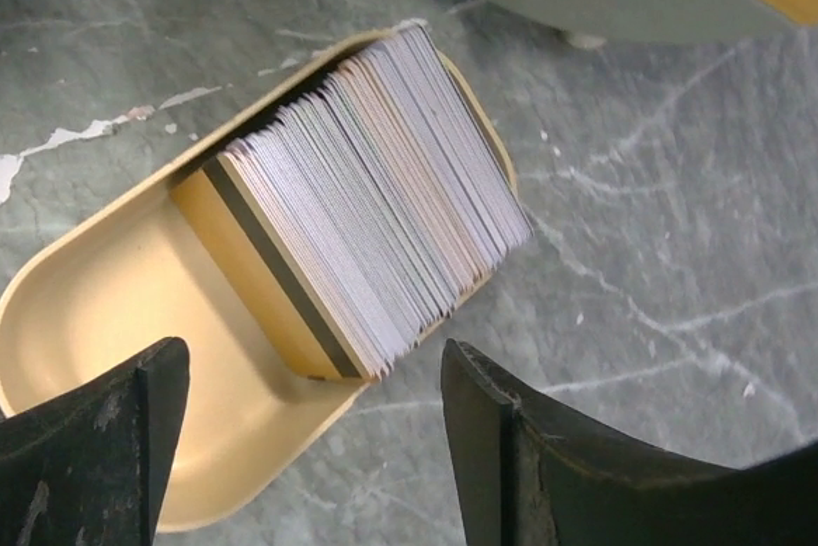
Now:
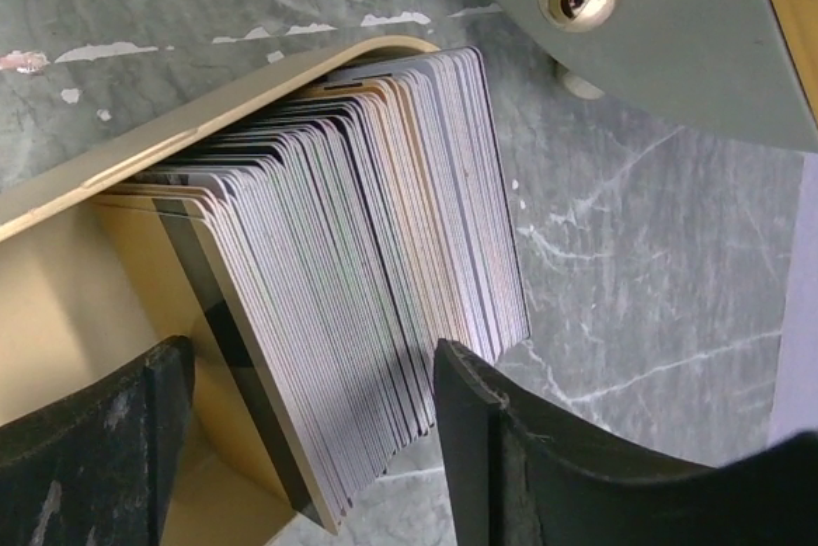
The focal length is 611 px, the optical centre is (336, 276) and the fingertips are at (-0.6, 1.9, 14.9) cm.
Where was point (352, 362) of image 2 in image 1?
[369, 257]
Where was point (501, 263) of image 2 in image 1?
[486, 175]
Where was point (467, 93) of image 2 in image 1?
[420, 55]
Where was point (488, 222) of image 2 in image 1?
[467, 146]
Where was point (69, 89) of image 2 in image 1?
[169, 124]
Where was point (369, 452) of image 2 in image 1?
[400, 329]
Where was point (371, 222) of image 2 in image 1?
[358, 154]
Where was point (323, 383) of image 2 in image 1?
[347, 272]
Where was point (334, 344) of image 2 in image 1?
[351, 244]
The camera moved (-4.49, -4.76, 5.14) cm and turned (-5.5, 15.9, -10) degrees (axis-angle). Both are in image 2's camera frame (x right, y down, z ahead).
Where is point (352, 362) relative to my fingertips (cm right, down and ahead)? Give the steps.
Match in image 1: (369, 257)
Lens distortion: small
Without the rotation = (369, 257) rotated by (5.5, -15.9, 10) degrees = (206, 188)
Parallax in y = 188 - 362 = -174 px
Pixels from centre = 188 - 276 = -88 px
Depth = (focal length * move down - pixels from centre * move ahead) / parallax = (611 * (-4.76) - (-88) * 5.14) / (-174) = (-2908.36 - (-452.32)) / (-174) = -2456.04 / (-174) = 14.1 cm
Right of the camera = (x - centre x) * depth / focal length = (352 - 336) * 14.1 / 611 = 0.4 cm
Down from the camera = (y - centre y) * depth / focal length = (362 - 276) * 14.1 / 611 = 2.0 cm
From the fingertips = (right, down, depth) - fingertips = (0.4, 2.0, 14.1) - (-0.6, 1.9, 14.9) = (1.0, 0.1, -0.8) cm
Between the fingers? yes
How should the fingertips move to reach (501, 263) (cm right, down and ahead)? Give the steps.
Match in image 1: (486, 175)
Lens distortion: small
Without the rotation = (486, 175) rotated by (5.5, -15.9, 10) degrees = (335, 131)
Parallax in x = 335 - 501 = -166 px
Pixels from centre = 335 - 336 = -1 px
Depth = (focal length * move right - pixels from centre * move ahead) / parallax = (611 * (-4.49) - (-1) * 5.14) / (-166) = (-2743.39 - (-5.14)) / (-166) = -2738.25 / (-166) = 16.5 cm
Right of the camera = (x - centre x) * depth / focal length = (501 - 336) * 16.5 / 611 = 4.5 cm
Down from the camera = (y - centre y) * depth / focal length = (263 - 276) * 16.5 / 611 = -0.4 cm
From the fingertips = (right, down, depth) - fingertips = (4.5, -0.4, 16.5) - (-0.6, 1.9, 14.9) = (5.1, -2.3, 1.6) cm
Between the fingers? no
